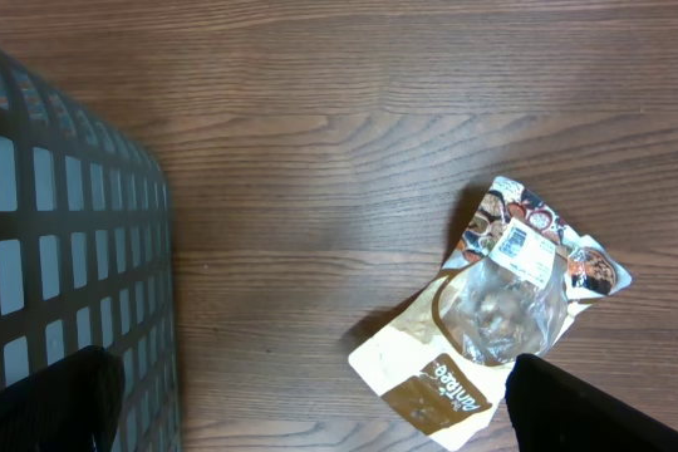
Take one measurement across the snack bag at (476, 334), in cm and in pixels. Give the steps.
Physical size ≈ 20.9 cm
Edges: (407, 419), (567, 225)
Size in the image = sqrt((567 - 407)^2 + (419 - 225)^2) = 251 px
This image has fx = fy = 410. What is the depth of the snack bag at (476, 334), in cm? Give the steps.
Distance from the camera = focal length * physical size / size in the image = 410 * 20.9 / 251 = 34.1 cm
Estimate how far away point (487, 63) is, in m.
0.362
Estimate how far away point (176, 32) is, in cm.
37.3
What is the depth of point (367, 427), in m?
0.382
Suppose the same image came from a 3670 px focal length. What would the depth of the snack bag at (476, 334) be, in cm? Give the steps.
Distance from the camera = focal length * physical size / size in the image = 3670 * 20.9 / 251 = 305.6 cm
